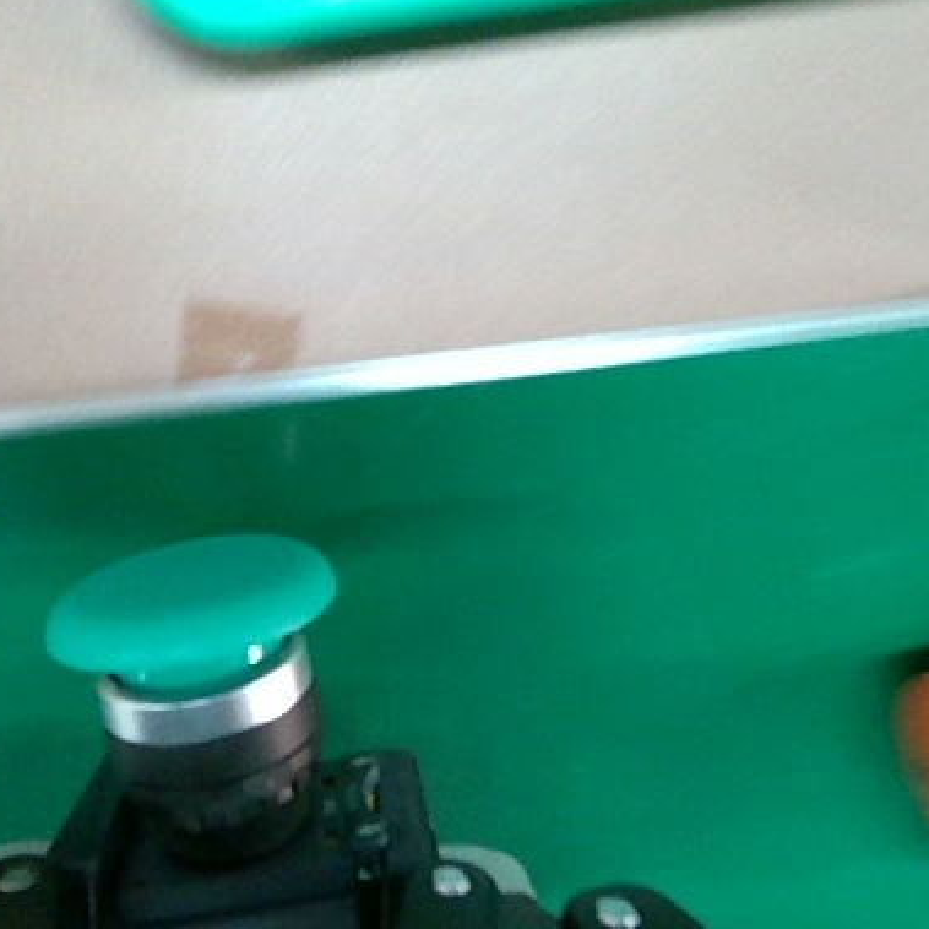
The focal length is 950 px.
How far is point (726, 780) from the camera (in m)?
0.182
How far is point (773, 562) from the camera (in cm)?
17.4
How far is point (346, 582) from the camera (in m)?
0.174
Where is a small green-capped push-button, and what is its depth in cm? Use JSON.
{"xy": [182, 618], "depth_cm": 12.3}
